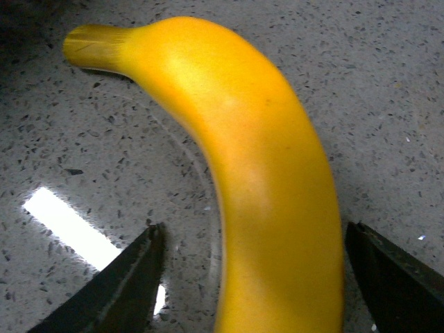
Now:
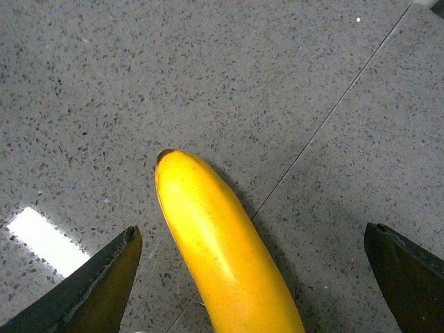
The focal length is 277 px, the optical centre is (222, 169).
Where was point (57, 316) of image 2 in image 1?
on the gripper
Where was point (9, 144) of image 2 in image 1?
[282, 17]
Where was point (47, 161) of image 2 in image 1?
[328, 38]
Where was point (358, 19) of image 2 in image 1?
out of view
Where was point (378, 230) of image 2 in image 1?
on the gripper
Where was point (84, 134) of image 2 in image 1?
[360, 11]
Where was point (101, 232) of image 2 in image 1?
[402, 117]
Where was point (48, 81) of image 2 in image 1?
out of view
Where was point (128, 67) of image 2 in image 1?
out of view
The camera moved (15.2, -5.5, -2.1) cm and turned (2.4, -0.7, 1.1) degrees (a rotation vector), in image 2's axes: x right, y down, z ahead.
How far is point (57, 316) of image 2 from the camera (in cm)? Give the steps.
Same point in image 1: it moves with the camera, so can't triangulate
Depth ≈ 6.1 cm
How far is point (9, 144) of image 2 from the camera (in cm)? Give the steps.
Same point in image 1: (282, 17)
Lens distortion: small
Corrected for the turn = (282, 17) rotated by (-2.4, 0.7, -1.1) degrees = (281, 30)
Shift in x = 281 − 9 = 272 px
Pixels from centre = 281 − 222 = 59 px
Depth = (focal length × move right − pixels from centre × move ahead) ÷ shift = (277 × 15.2 − 59 × (-2.1)) ÷ 272 = (4210.4 − (-123.9)) ÷ 272 = 4334.3 ÷ 272 = 15.9 cm
